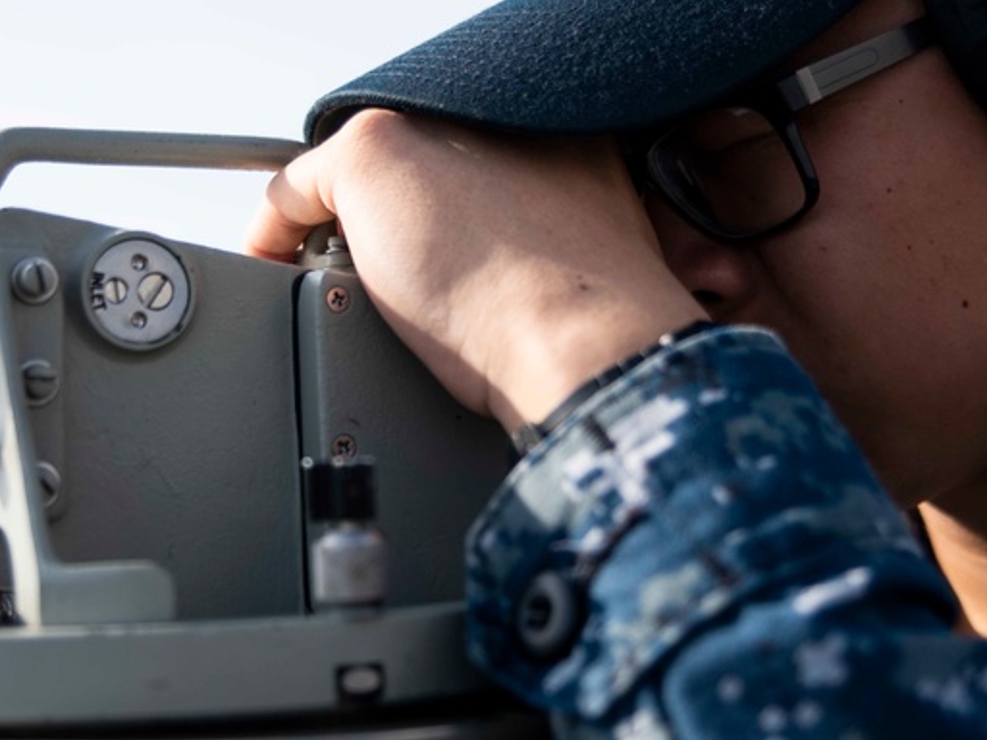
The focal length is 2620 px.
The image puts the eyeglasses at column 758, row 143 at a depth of 29.8 inches.
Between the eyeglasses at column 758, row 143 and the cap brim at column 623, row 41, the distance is 2.4 inches.
